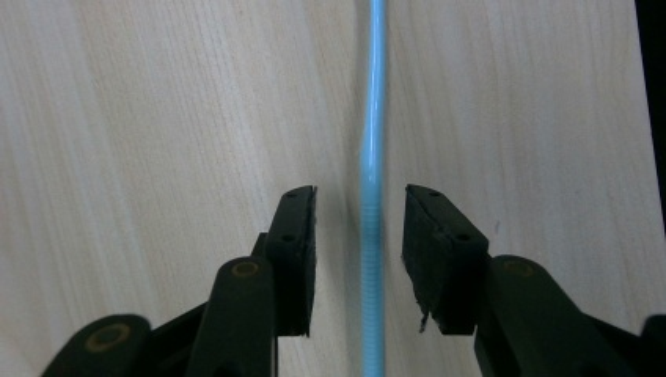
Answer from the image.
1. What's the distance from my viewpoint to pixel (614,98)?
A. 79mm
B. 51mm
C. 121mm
C
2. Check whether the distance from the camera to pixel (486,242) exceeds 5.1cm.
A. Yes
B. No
A
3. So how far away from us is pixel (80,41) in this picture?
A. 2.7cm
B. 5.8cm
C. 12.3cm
C
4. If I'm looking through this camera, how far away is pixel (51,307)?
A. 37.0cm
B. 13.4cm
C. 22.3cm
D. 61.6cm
B
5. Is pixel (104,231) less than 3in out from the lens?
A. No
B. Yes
A
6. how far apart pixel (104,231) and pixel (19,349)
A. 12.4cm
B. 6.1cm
B
